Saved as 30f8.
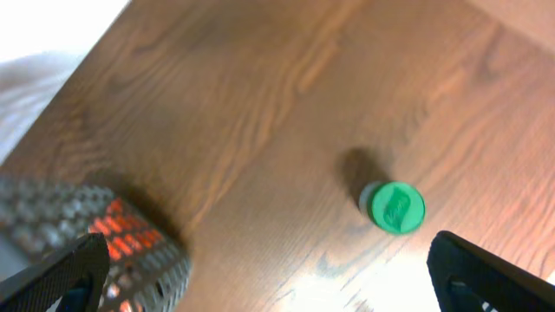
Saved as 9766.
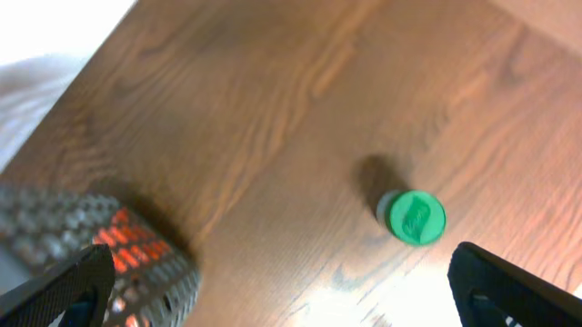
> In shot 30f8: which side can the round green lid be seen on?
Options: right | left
right
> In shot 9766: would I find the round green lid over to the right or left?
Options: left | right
right
